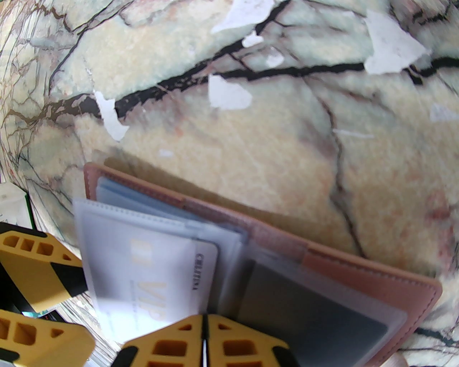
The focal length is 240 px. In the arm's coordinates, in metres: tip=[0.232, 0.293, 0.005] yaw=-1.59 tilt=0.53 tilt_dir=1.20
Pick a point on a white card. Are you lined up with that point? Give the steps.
White card: at (158, 283)
Where the gripper would land: (217, 299)
Gap right in the picture ≈ -0.018 m
Gap up in the picture ≈ 0.013 m
Picture right, in the arm's axes = (cos(yaw), sin(yaw)) = (cos(-1.59), sin(-1.59)) = (-0.019, -1.000)
Picture up, in the arm's axes = (-sin(yaw), cos(yaw)) = (1.000, -0.019)
Move = gap right × picture right + gap up × picture up = -0.018 × (-0.019, -1.000) + 0.013 × (1.000, -0.019) = (0.013, 0.018) m
Target = tip + move = (0.232, 0.293) + (0.013, 0.018) = (0.245, 0.311) m
Distance to move = √(0.013² + 0.018²) = 0.022 m
Lined up (within 0.02 m)? 0.022 ≥ 0.02, so no
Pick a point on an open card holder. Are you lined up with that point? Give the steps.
Open card holder: at (358, 272)
Where the gripper would land: (217, 299)
Gap right in the picture ≈ 0.048 m
Gap up in the picture ≈ 0.032 m
Picture right, in the arm's axes = (cos(yaw), sin(yaw)) = (cos(-1.59), sin(-1.59)) = (-0.019, -1.000)
Picture up, in the arm's axes = (-sin(yaw), cos(yaw)) = (1.000, -0.019)
Move = gap right × picture right + gap up × picture up = 0.048 × (-0.019, -1.000) + 0.032 × (1.000, -0.019) = (0.031, -0.049) m
Target = tip + move = (0.232, 0.293) + (0.031, -0.049) = (0.263, 0.244) m
Distance to move = √(0.031² + (-0.049)²) = 0.058 m
Lined up (within 0.02 m)? 0.058 ≥ 0.02, so no
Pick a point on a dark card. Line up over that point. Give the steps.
Dark card: at (315, 315)
Where the gripper would land: (217, 299)
Gap right in the picture ≈ 0.040 m
Gap up in the picture ≈ 0.016 m, ignoring height (the point only appears below the landing spot because of the viewpoint)
Picture right, in the arm's axes = (cos(yaw), sin(yaw)) = (cos(-1.59), sin(-1.59)) = (-0.019, -1.000)
Picture up, in the arm's axes = (-sin(yaw), cos(yaw)) = (1.000, -0.019)
Move = gap right × picture right + gap up × picture up = 0.040 × (-0.019, -1.000) + 0.016 × (1.000, -0.019) = (0.015, -0.040) m
Target = tip + move = (0.232, 0.293) + (0.015, -0.040) = (0.247, 0.253) m
Distance to move = √(0.015² + (-0.040)²) = 0.043 m
Lined up to begin with (within 0.02 m)? 0.043 ≥ 0.02, so no
